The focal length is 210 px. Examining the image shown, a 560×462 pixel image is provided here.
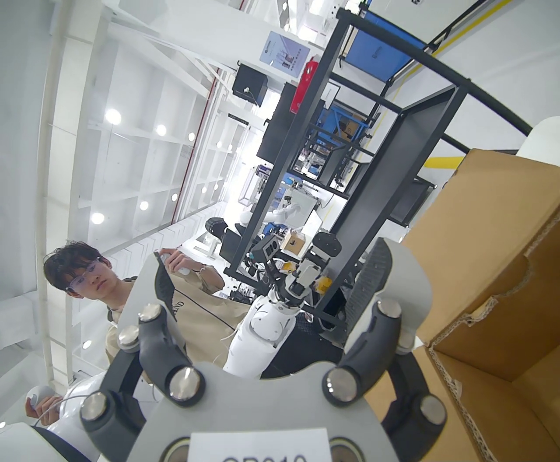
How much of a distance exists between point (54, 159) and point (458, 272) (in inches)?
167.04

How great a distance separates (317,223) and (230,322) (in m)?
1.229

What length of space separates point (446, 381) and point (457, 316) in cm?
6.8

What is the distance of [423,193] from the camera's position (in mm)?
1463

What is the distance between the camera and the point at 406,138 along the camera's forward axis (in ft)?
2.145

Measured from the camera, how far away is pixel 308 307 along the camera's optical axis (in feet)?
2.361

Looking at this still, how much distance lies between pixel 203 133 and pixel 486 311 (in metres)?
5.464

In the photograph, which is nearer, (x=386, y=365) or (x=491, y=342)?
(x=386, y=365)

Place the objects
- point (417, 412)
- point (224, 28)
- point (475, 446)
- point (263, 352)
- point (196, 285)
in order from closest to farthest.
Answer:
point (417, 412), point (475, 446), point (263, 352), point (196, 285), point (224, 28)

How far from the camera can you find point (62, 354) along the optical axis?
3.799 m

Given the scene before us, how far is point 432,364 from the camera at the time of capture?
221 millimetres

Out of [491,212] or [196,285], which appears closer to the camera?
[491,212]

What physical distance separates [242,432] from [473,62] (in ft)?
9.058

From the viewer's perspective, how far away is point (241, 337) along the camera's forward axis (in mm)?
492

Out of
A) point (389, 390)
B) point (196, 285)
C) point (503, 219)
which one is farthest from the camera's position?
point (196, 285)

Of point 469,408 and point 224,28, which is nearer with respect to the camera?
point 469,408

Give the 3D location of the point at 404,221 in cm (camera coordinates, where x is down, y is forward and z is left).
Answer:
(-8.1, 155.5, -98.2)

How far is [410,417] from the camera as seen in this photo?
2.46 inches

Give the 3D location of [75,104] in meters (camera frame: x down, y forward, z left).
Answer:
(-1.654, 2.481, 2.531)

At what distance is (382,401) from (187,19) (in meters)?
4.560

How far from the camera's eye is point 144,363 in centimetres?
6.5

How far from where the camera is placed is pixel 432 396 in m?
0.066

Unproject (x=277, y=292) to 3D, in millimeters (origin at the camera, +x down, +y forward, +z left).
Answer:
(128, 445, -8)
